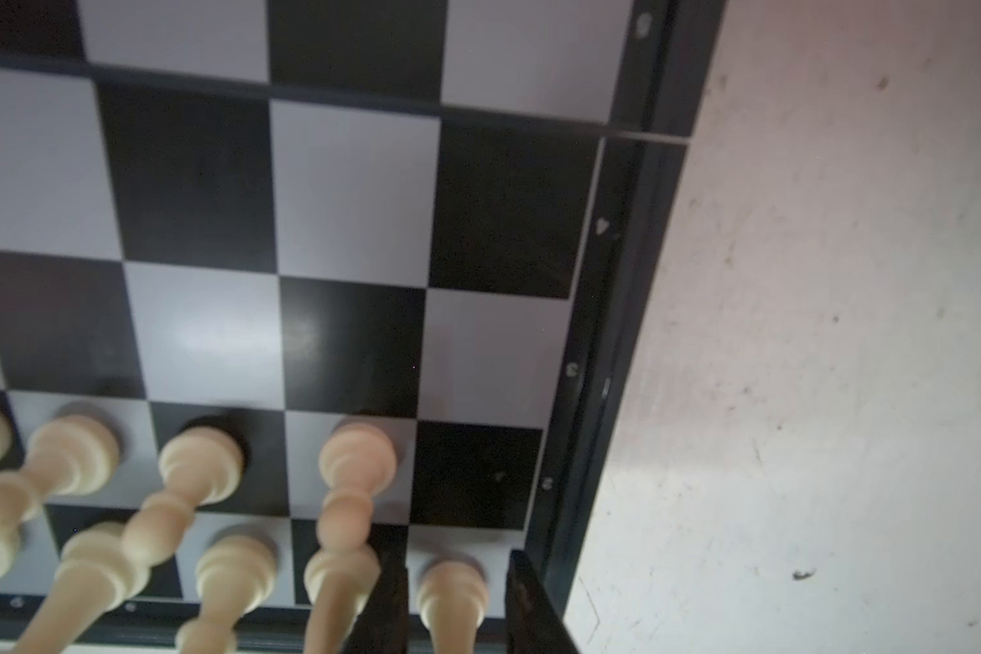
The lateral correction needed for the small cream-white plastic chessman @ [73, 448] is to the left.
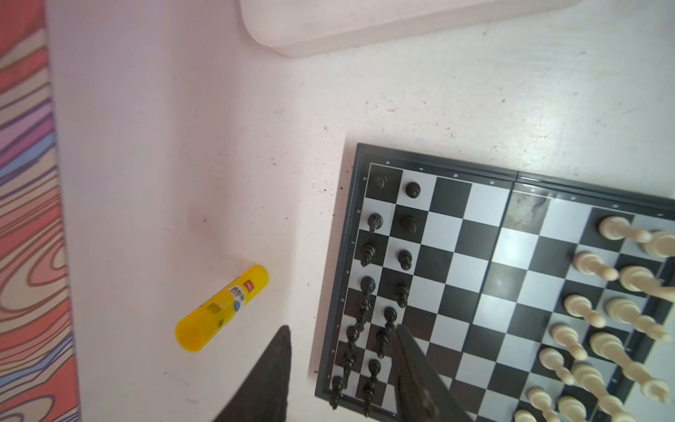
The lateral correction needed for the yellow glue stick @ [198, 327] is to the left.
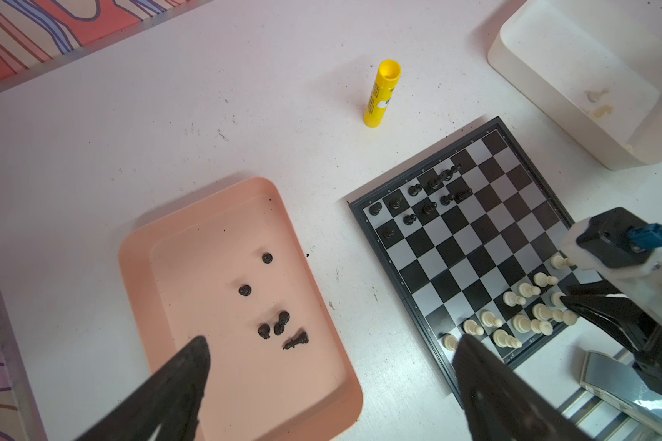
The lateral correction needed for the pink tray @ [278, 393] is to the left.
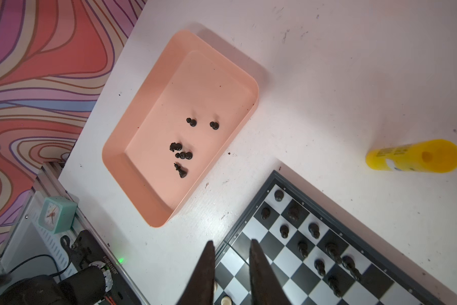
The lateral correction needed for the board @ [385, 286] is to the right.
